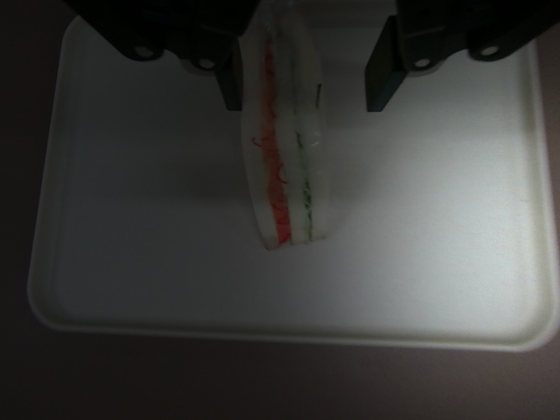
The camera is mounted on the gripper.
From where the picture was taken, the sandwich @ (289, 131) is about 0.199 m away.
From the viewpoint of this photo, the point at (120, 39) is 0.100 m away.
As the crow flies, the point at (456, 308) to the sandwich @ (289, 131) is 0.172 m.
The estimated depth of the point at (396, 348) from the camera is 0.239 m.
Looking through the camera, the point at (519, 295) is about 0.237 m away.
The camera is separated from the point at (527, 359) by 0.232 m.
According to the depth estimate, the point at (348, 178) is 0.259 m from the camera.
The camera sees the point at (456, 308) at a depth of 0.239 m.
